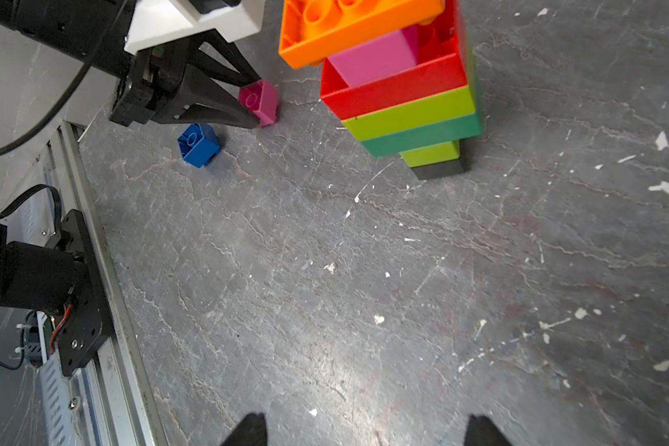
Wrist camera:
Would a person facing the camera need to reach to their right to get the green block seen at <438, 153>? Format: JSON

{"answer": "no"}

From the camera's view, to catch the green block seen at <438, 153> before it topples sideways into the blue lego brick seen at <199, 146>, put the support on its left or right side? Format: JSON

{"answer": "left"}

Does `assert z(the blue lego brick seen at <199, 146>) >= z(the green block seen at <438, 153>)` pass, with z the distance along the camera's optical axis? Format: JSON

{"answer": "yes"}

